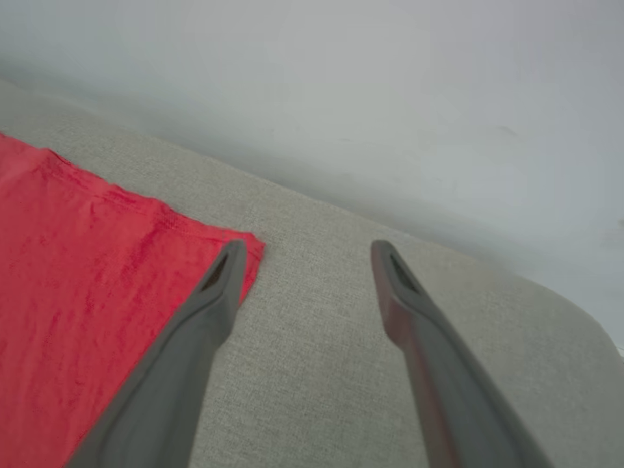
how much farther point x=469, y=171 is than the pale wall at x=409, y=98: 5.2 cm
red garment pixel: x=20, y=259
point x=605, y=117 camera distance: 29.3 cm
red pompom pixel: Red pompom not visible
